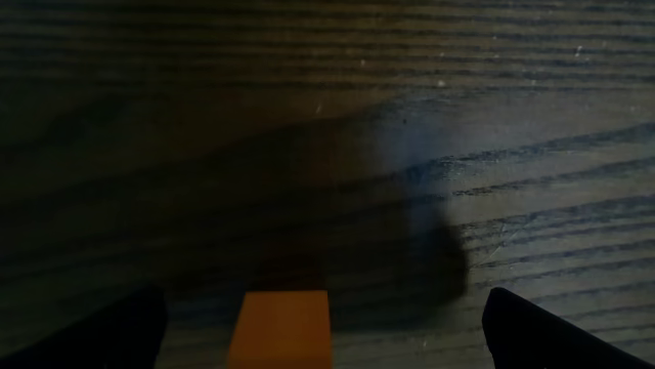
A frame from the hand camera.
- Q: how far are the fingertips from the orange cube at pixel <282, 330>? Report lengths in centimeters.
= 1.4
